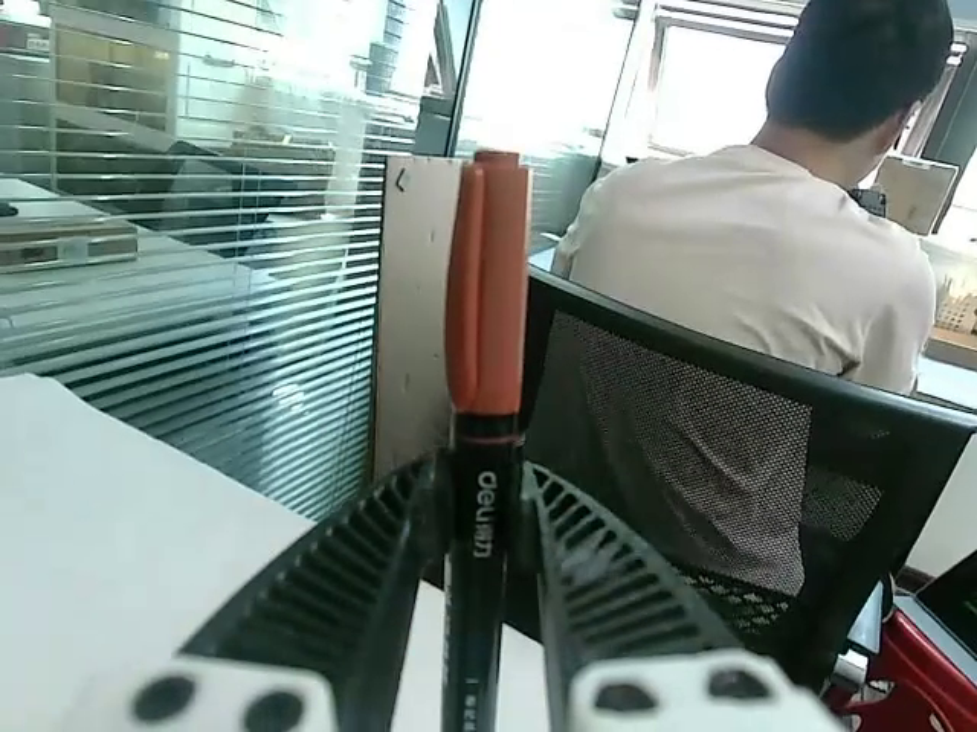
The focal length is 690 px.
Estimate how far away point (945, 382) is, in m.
1.508
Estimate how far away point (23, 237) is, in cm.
76.6
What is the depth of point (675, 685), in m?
0.079
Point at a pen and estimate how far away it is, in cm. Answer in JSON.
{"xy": [486, 270], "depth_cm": 12.1}
